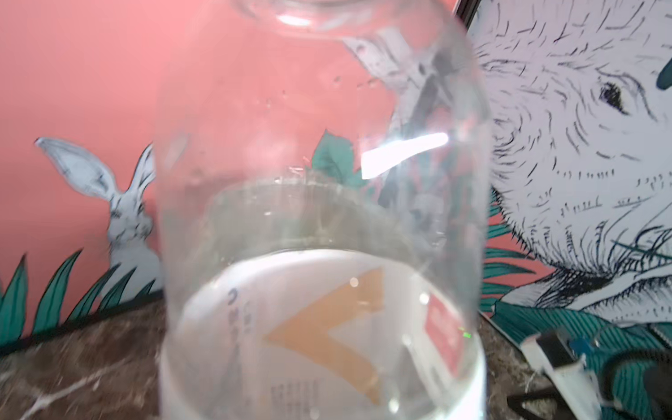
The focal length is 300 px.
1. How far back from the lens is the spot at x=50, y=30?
It's roughly 0.293 meters from the lens.
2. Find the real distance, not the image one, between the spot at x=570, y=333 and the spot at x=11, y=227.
~0.967 meters
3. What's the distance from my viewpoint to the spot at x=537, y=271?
Estimated at 0.683 meters.
